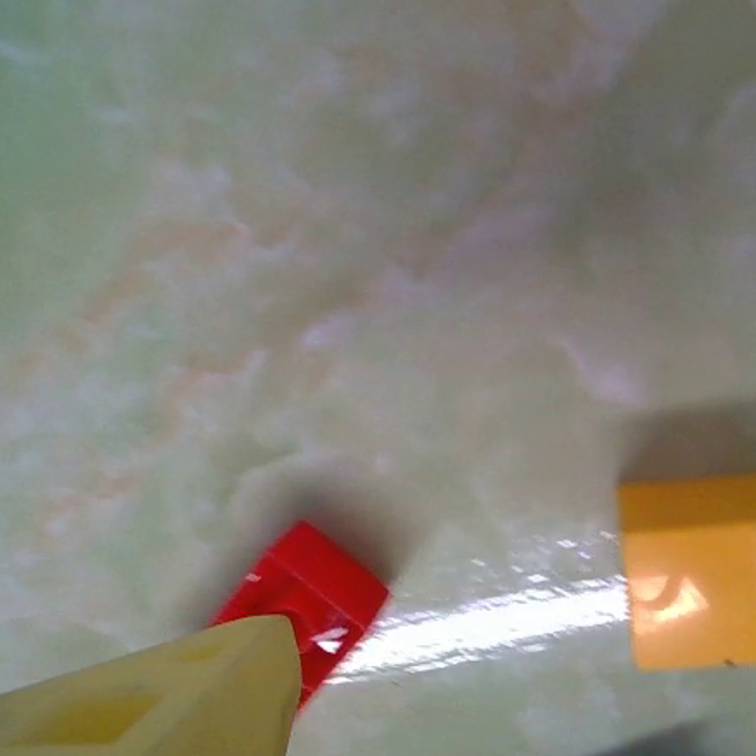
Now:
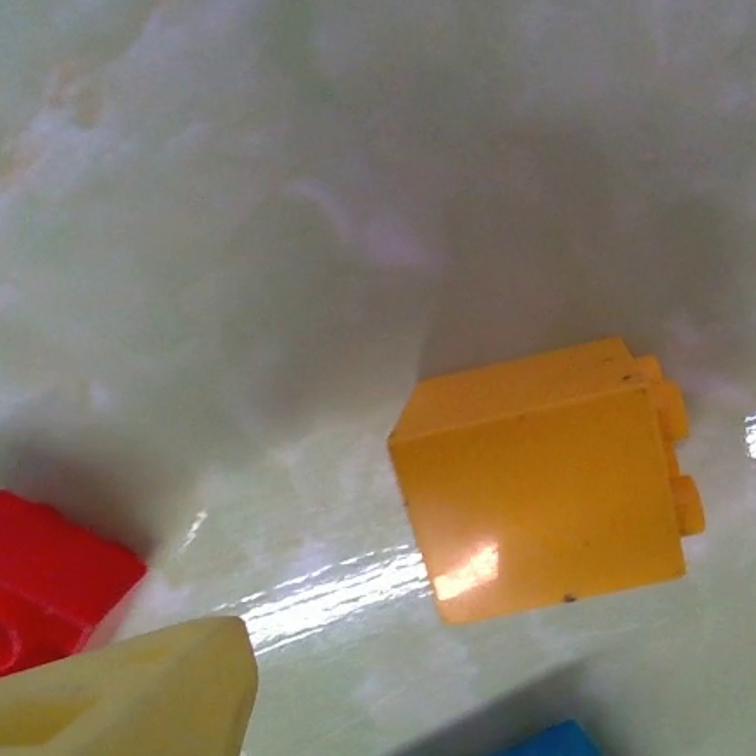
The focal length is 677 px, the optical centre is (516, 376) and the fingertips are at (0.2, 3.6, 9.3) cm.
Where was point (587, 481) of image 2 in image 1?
out of view
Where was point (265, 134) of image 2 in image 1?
[539, 300]
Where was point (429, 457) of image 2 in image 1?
[650, 548]
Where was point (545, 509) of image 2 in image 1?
[724, 596]
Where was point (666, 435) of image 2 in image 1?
out of view
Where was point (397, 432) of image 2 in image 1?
[625, 526]
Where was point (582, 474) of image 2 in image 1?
[753, 575]
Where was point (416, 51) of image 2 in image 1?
[656, 258]
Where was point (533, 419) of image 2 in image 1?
[726, 531]
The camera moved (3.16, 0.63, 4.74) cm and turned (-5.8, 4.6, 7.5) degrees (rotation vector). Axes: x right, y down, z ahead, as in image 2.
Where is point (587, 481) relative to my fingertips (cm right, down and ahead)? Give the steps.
In image 1: out of view, so can't triangulate
Depth by eye ≈ 9.7 cm
Right of the camera = (x - centre x) × depth / focal length = (587 - 516) × 9.7 / 677 = 1.0 cm
Down from the camera = (y - centre y) × depth / focal length = (481 - 376) × 9.7 / 677 = 1.5 cm
From the fingertips = (right, down, depth) - fingertips = (1.0, 1.5, 9.7) - (0.2, 3.6, 9.3) = (0.8, -2.1, 0.4) cm
Between the fingers? maybe
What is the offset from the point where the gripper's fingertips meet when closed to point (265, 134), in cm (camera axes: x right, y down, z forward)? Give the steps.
In image 1: (539, 300)
Lens distortion: small
Without the rotation = (539, 300) rotated by (5.8, -4.6, -7.5) degrees = (470, 231)
Parallax in x = 470 - 265 = 205 px
Pixels from centre = 470 - 516 = -46 px
Depth = (focal length × move right - pixels from centre × move ahead) / parallax = (677 × 3.16 - (-46) × 4.74) / 205 = (2139.32 - (-218.04)) / 205 = 2357.36 / 205 = 11.5 cm
Right of the camera = (x - centre x) × depth / focal length = (265 - 516) × 11.5 / 677 = -4.3 cm
Down from the camera = (y - centre y) × depth / focal length = (134 - 376) × 11.5 / 677 = -4.1 cm
From the fingertips = (right, down, depth) - fingertips = (-4.3, -4.1, 11.5) - (0.2, 3.6, 9.3) = (-4.5, -7.7, 2.2) cm
Between the fingers? no
